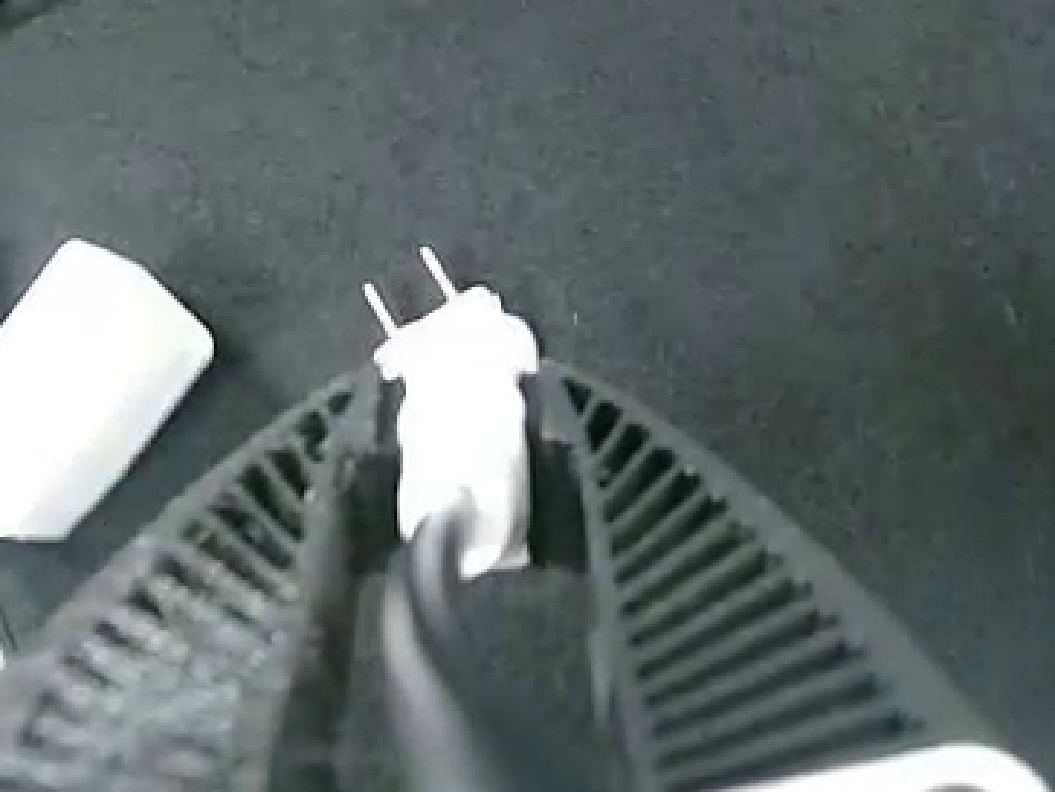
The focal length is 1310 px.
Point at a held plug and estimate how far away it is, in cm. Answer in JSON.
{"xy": [456, 433], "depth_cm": 12.3}
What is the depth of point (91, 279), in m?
0.233
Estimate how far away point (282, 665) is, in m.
0.091
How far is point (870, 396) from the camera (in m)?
0.214
